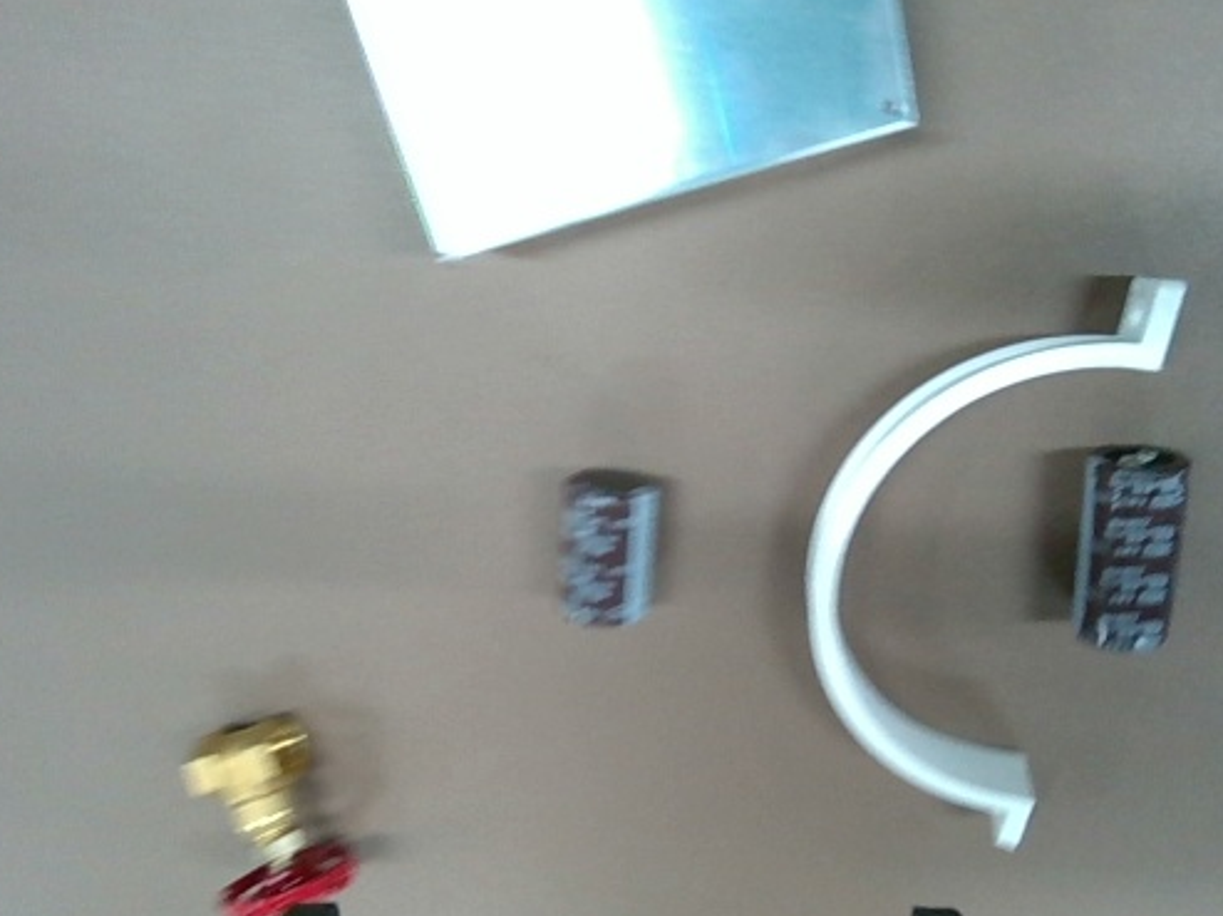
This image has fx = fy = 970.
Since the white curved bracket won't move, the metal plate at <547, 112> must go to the right in the image to meet it.
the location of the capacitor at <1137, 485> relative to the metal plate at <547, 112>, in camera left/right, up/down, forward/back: 0.172 metres to the right, 0.091 metres down and 0.042 metres forward
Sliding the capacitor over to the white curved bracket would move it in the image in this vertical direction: down.
